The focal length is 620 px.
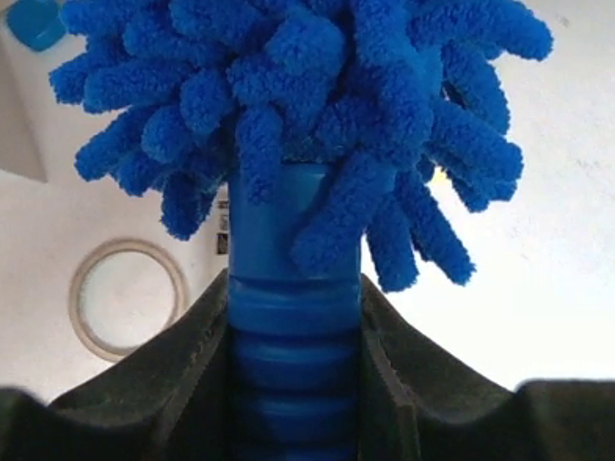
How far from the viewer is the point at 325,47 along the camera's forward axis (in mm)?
90

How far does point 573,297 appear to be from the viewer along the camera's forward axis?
0.427m

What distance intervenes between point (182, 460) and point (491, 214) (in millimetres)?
402

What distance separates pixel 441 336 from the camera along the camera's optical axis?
1.431ft

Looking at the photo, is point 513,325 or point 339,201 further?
point 513,325

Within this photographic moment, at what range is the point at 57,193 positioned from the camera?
488 mm

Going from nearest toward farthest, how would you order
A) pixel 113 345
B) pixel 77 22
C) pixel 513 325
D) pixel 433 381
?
pixel 433 381
pixel 77 22
pixel 513 325
pixel 113 345

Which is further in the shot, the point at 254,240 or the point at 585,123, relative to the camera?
the point at 585,123

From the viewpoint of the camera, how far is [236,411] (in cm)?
10.9

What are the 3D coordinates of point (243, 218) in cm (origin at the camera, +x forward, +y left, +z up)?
(10.5, 1.1, 0.2)

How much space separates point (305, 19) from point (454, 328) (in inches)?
14.72

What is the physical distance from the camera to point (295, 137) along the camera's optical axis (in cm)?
9.8

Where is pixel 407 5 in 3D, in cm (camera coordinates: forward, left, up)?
(9.4, -1.5, 3.5)

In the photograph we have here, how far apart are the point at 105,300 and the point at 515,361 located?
0.994 ft

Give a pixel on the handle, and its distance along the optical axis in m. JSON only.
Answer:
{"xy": [295, 369], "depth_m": 0.105}

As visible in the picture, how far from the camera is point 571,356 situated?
1.389ft

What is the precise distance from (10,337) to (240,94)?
1.503 feet

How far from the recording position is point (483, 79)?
0.109m

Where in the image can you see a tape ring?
(129, 298)
